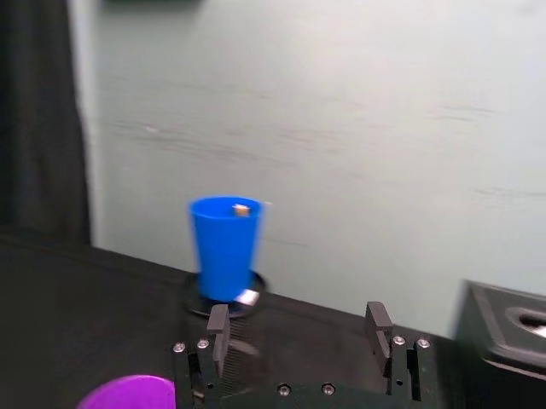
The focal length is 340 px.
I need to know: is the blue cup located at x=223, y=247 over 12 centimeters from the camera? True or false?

true

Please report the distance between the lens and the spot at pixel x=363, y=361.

Roughly 37.5 centimeters.

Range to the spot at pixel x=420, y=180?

That's 67.0 centimeters.

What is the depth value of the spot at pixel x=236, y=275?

The camera is 28.8 centimeters from the spot at pixel x=236, y=275.

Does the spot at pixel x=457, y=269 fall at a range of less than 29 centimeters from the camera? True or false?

false

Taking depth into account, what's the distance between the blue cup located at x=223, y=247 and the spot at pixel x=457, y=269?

I get 60.5 centimeters.

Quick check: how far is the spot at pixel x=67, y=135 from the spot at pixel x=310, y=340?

Around 78.2 centimeters, point to point.

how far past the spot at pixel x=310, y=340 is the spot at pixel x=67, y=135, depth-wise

Roughly 43.2 centimeters.

